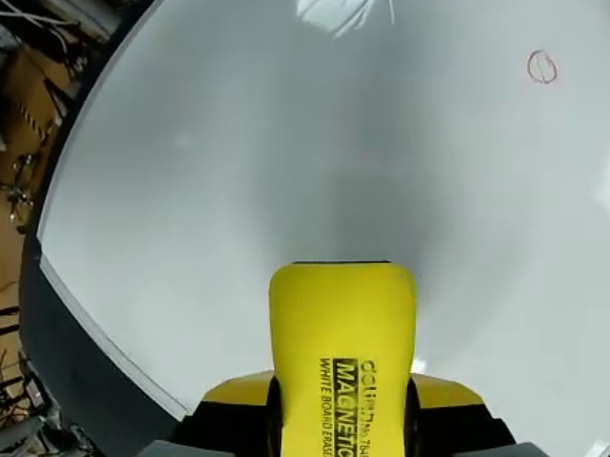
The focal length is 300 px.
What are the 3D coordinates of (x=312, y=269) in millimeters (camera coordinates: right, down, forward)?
(2, 13, 94)

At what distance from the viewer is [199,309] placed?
176mm

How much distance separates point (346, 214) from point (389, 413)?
0.102 m

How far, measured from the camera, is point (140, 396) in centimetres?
18.8

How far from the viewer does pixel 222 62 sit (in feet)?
0.584

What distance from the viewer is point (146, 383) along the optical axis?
0.611 feet

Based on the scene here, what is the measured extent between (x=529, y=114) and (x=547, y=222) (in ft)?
0.220

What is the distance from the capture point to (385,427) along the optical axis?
0.264 ft

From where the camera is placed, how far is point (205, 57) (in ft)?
0.595

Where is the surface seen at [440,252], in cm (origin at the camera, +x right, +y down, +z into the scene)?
(7.1, 1.2, 14.7)

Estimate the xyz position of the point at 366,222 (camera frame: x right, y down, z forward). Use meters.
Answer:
(0.032, -0.003, 0.156)

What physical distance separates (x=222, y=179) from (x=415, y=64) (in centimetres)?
13.3

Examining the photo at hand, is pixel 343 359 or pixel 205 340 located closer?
pixel 343 359

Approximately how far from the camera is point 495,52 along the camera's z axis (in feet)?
0.462

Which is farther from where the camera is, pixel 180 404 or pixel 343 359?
pixel 180 404

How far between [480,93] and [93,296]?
1.023 feet

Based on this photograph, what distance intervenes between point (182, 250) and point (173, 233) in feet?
0.042

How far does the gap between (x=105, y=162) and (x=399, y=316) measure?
0.768ft

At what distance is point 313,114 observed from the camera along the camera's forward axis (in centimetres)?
16.4

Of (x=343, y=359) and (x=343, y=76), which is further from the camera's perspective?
(x=343, y=76)

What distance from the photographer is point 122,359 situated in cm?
19.1
